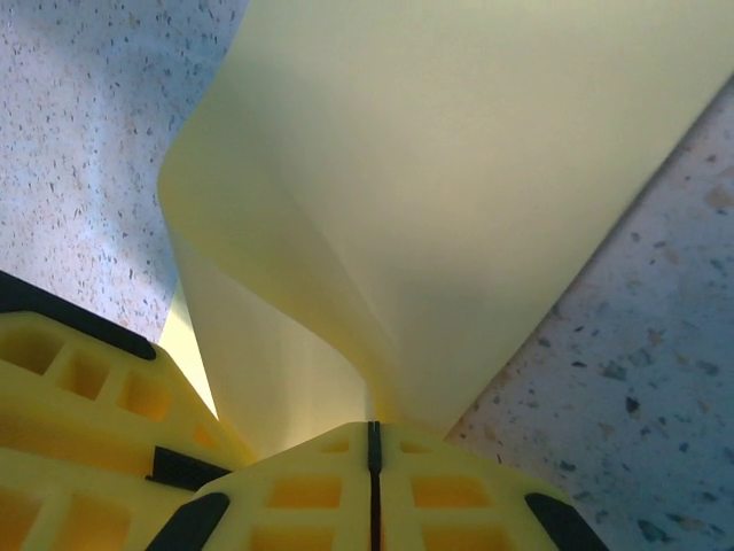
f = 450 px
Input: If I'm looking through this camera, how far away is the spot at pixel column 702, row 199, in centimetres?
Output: approx. 6.0 centimeters
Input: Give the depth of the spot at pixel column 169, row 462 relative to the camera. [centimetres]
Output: approx. 8.5 centimeters
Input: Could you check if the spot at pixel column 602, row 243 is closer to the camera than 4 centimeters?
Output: no
